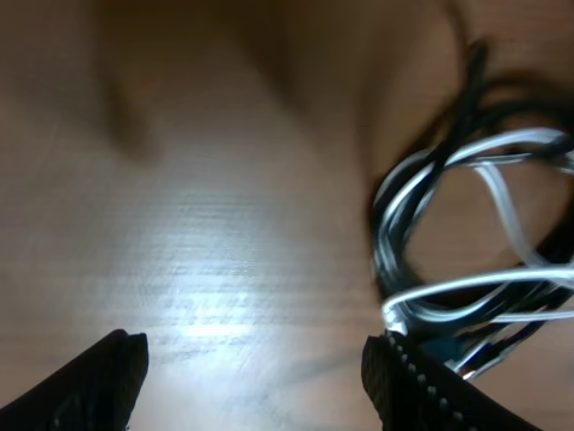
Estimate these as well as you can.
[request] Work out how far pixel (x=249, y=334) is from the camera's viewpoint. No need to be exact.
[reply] It's roughly 7 in from the lens.
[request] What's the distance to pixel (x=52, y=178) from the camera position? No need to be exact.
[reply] Close to 5 in.
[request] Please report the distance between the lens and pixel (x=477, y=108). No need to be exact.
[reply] 6 in or so.
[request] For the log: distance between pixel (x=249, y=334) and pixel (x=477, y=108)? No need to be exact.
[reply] I'd say 5 in.
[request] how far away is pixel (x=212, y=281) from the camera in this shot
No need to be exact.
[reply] Around 6 in.
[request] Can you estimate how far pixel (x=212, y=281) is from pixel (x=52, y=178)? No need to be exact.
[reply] The distance is about 3 in.
